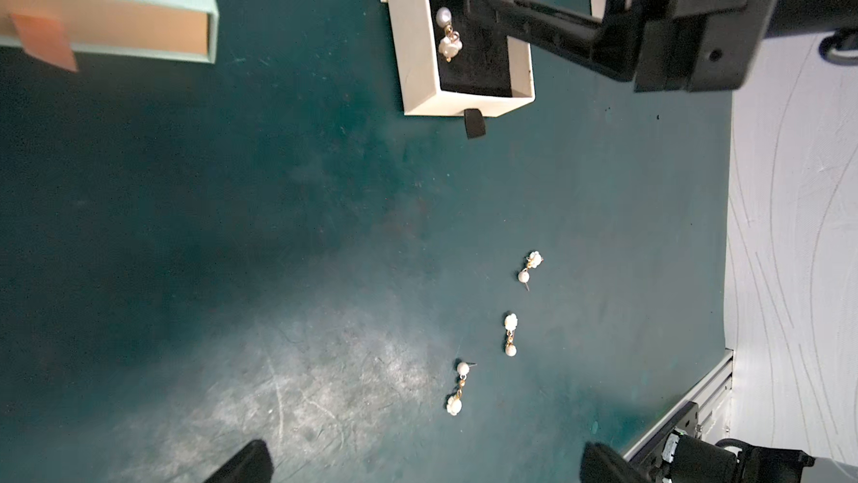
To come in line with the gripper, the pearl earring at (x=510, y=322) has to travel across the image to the left.
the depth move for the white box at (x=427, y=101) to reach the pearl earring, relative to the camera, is farther
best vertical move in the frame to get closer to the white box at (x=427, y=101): up
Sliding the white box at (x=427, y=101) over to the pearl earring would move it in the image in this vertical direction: down.
